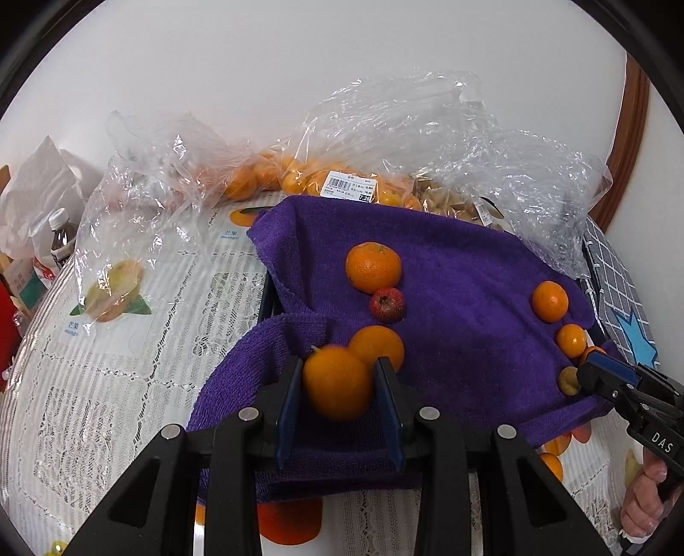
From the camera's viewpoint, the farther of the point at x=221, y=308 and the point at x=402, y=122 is the point at x=402, y=122.
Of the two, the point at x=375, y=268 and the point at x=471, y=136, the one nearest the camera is the point at x=375, y=268.
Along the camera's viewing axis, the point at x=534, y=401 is 5.8 in out.
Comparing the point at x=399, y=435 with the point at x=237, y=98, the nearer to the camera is the point at x=399, y=435.
